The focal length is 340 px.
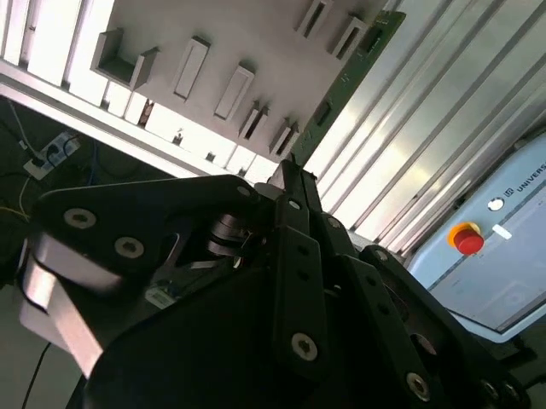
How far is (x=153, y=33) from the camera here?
30.5 centimetres

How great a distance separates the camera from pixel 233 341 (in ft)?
0.221

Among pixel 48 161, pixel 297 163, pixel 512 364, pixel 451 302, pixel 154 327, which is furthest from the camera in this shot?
pixel 512 364

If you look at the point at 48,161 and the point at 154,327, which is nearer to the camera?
the point at 154,327

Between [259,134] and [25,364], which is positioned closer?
[259,134]

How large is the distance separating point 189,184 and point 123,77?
0.783 ft

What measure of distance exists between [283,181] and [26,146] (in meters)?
1.409

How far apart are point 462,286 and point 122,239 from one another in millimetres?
480

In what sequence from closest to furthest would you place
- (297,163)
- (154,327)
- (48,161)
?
(154,327)
(297,163)
(48,161)

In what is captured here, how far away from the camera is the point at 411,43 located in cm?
31.9

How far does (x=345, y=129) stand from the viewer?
0.364m

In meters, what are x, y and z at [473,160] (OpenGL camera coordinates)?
(0.231, 0.047, -0.384)

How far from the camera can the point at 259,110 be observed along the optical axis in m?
0.341

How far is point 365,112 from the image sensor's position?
0.355 metres

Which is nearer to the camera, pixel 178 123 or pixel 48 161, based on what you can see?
pixel 178 123

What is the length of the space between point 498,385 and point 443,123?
0.331 m

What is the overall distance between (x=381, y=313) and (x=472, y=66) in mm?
341

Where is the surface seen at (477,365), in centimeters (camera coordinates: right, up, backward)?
(5.4, -4.3, -8.8)

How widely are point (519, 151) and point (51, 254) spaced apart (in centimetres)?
41.8

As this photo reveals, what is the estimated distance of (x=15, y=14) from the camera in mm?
303

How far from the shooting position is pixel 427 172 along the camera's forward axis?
391 mm

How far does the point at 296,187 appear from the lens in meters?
0.148

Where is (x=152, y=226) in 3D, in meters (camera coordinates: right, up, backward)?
(-0.029, -0.006, -0.083)
